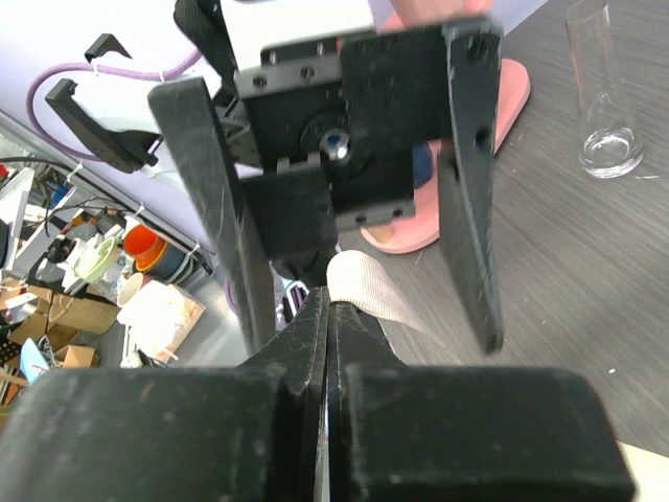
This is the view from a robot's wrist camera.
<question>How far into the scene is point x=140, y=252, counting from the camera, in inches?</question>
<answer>35.8 inches</answer>
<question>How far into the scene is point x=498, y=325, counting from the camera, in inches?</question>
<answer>6.1 inches</answer>
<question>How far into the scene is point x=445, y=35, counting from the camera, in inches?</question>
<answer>6.0 inches</answer>
